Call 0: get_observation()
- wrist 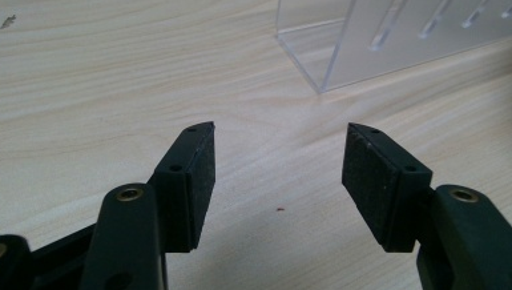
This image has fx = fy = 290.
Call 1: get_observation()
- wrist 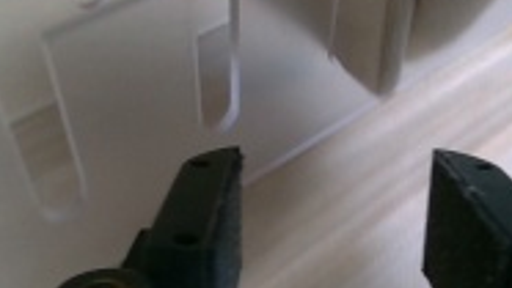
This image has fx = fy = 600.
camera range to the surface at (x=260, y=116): 15.4 cm
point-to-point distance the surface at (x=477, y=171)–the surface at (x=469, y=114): 9.1 cm
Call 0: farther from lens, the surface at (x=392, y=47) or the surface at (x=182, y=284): the surface at (x=392, y=47)
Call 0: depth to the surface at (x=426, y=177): 7.5 cm
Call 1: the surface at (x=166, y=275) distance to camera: 8.0 cm
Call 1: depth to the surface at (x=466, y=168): 10.0 cm
